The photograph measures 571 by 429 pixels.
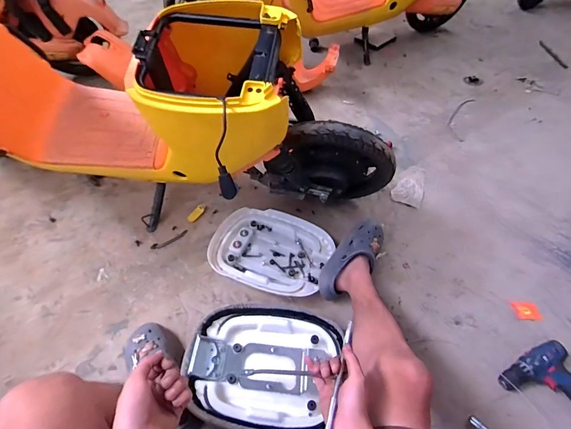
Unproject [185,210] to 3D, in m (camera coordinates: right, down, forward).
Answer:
(-0.331, -0.014, 1.169)

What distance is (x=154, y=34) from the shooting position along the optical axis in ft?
2.364

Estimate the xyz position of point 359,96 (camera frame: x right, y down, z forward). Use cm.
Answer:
(33.8, -53.6, 161.1)

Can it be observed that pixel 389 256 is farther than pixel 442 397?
Yes

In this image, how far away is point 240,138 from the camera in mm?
714

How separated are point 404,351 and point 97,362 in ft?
2.329

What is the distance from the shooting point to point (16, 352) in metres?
0.856

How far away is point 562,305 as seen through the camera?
39.06 inches

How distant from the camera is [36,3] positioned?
1.295 m

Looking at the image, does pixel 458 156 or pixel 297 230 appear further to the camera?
pixel 458 156

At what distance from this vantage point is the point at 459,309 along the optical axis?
3.217 feet

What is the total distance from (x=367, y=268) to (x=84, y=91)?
0.951m

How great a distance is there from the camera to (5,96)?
0.911m

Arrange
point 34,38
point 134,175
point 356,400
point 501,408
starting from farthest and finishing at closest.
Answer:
point 34,38
point 134,175
point 501,408
point 356,400

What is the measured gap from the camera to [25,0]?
127.5 cm

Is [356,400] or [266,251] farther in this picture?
[266,251]

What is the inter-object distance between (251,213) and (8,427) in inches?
31.35

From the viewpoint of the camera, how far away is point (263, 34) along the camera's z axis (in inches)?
27.65

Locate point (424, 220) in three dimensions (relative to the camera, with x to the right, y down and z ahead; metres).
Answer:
(0.459, 0.019, 1.168)

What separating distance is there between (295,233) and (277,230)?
0.060 meters

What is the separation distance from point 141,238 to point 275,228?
0.412m

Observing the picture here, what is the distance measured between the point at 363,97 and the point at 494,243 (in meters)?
0.855

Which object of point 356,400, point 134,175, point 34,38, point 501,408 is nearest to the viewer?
point 356,400
